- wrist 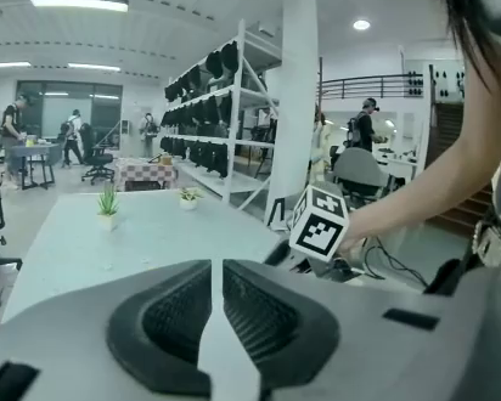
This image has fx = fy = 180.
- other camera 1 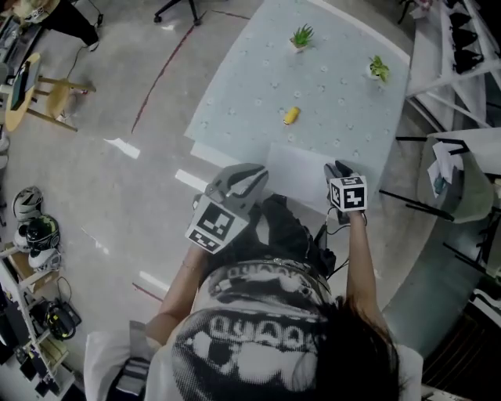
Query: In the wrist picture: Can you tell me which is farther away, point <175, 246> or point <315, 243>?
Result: point <175, 246>
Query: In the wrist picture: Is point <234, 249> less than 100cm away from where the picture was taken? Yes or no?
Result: yes
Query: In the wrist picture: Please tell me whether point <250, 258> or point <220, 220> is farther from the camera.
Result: point <220, 220>
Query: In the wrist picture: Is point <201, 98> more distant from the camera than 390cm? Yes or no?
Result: no
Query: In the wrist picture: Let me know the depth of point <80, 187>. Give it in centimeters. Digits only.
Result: 231.8
